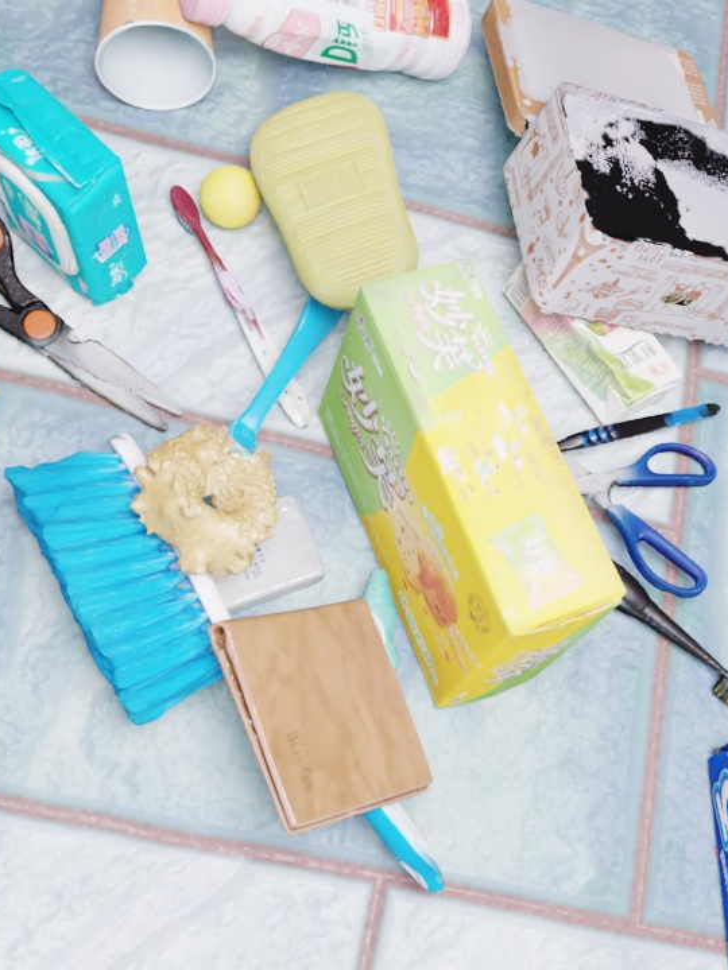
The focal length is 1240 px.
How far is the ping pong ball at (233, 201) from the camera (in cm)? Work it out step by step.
Opposite edges: (229, 165), (229, 229)
Physical size across the line of sight: about 4.2 cm
Size in pixels = 229 - 165 = 64 px
Depth = focal length * physical size / size in pixels = 1240 * 4.2 / 64 = 81.4 cm
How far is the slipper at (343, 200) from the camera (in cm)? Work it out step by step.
Opposite edges: (274, 113), (351, 308)
Physical size across the line of sight: about 13.5 cm
Size in pixels = sqrt((351 - 274)^2 + (308 - 113)^2) = 210 px
Depth = focal length * physical size / size in pixels = 1240 * 13.5 / 210 = 79.7 cm
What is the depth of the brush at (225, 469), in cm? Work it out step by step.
Opposite edges: (136, 514), (342, 313)
Physical size across the line of sight: about 16.8 cm
Size in pixels = sqrt((342 - 136)^2 + (514 - 313)^2) = 288 px
Depth = focal length * physical size / size in pixels = 1240 * 16.8 / 288 = 72.3 cm
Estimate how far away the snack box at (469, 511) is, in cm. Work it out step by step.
Opposite edges: (373, 282), (532, 678)
Physical size across the line of sight: about 24.0 cm
Size in pixels = sqrt((532 - 373)^2 + (678 - 282)^2) = 427 px
Depth = focal length * physical size / size in pixels = 1240 * 24.0 / 427 = 69.7 cm
